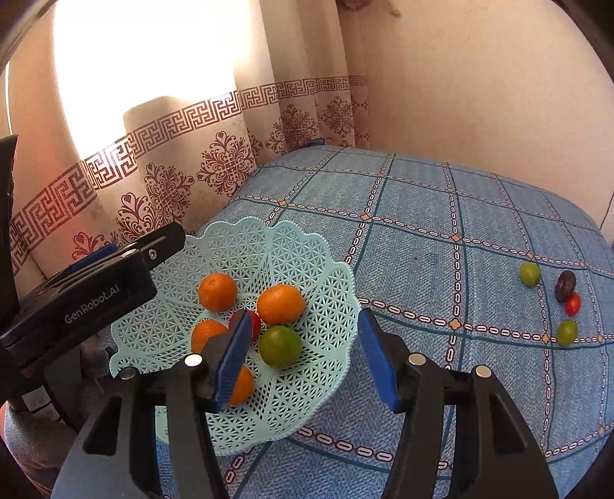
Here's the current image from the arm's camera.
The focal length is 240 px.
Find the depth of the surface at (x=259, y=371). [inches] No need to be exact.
Approx. 7 in.

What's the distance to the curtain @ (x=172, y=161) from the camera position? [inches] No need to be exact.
Approx. 15 in.

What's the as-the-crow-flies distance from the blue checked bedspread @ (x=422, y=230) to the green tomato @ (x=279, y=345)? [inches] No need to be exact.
Approx. 9 in.

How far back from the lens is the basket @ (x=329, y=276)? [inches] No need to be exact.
Approx. 8 in.

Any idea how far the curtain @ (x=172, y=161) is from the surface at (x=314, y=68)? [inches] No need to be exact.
Approx. 20 in.

